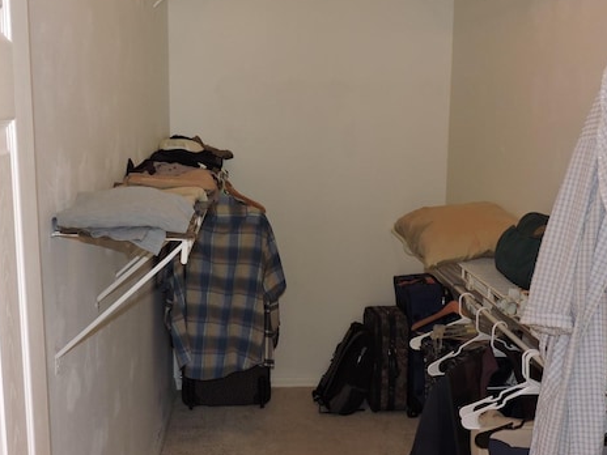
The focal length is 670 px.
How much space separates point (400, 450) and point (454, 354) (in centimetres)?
121

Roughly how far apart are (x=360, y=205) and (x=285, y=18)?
1126 millimetres

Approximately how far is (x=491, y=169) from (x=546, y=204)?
0.62 meters

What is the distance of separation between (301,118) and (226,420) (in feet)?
5.59

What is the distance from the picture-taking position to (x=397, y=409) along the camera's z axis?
12.1ft

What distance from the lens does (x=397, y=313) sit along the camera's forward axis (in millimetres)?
3697

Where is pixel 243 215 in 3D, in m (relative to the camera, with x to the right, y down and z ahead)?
(-0.29, -0.06, 3.30)

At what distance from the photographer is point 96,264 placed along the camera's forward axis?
6.53ft

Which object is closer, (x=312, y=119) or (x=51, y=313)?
(x=51, y=313)

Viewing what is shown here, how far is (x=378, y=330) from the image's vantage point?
11.9 feet

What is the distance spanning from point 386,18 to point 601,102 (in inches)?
101

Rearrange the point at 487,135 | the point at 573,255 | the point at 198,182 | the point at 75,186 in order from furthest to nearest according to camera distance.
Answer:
the point at 487,135 > the point at 198,182 > the point at 75,186 > the point at 573,255

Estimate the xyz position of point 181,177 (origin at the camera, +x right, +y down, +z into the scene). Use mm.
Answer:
(-435, -179, 2383)

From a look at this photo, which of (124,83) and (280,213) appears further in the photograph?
(280,213)

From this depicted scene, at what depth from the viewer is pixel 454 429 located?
1.94m

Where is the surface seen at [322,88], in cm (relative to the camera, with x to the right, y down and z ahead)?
(11, -78, 378)

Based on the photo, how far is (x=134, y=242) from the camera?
149cm

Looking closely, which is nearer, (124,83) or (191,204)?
(191,204)

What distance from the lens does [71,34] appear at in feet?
5.68

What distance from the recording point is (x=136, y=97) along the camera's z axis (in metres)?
2.73

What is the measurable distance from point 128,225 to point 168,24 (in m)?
2.50

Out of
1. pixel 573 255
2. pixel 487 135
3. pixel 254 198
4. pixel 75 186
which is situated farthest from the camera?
pixel 254 198

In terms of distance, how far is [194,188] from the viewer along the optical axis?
1.90 m
